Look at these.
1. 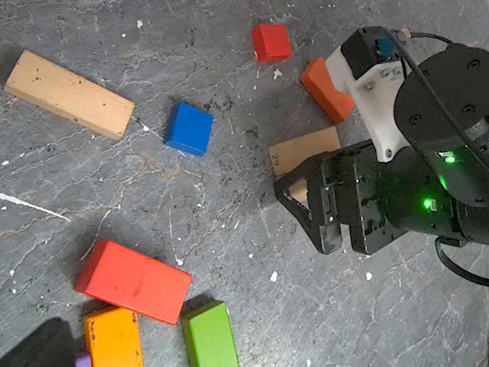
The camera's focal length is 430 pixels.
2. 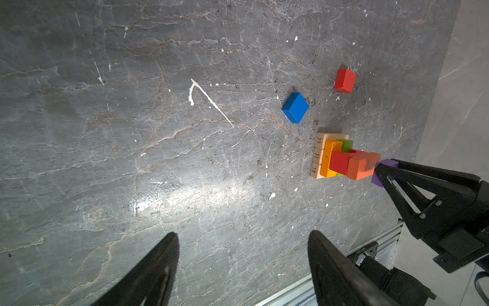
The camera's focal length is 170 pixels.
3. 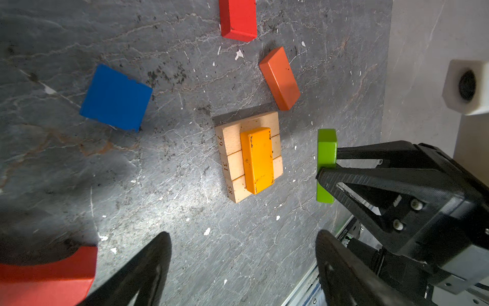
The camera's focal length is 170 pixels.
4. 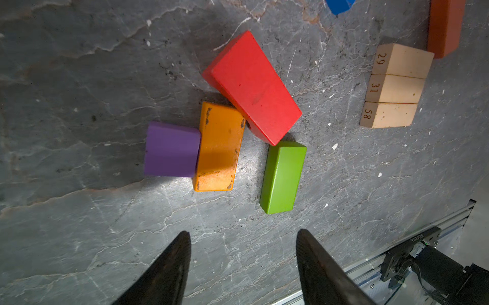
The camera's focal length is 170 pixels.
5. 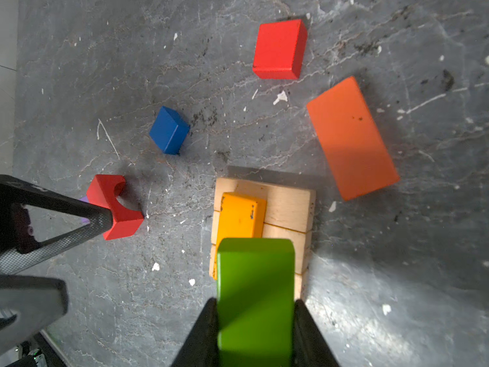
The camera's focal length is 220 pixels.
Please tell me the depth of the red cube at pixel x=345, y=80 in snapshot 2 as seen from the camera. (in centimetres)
Roughly 28.0 cm.

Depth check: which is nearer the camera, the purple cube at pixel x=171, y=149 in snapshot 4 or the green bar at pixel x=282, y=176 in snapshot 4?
The purple cube.

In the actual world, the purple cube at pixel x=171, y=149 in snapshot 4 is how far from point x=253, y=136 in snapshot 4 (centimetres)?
Roughly 6.6 cm.

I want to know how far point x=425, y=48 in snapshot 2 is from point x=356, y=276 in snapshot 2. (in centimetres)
Roughly 64.5 cm.

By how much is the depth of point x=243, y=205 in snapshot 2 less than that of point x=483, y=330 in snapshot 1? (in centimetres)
26.6 cm.

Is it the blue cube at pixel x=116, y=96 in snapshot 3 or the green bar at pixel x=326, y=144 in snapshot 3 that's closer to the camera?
The blue cube.

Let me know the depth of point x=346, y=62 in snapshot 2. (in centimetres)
Roughly 29.7 cm.

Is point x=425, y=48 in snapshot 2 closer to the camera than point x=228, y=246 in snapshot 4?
No.

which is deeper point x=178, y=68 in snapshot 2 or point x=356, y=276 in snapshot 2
Point x=178, y=68 in snapshot 2.

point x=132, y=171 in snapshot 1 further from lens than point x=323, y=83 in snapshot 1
No.

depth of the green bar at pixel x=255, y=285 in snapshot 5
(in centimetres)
Roughly 8.0 cm.

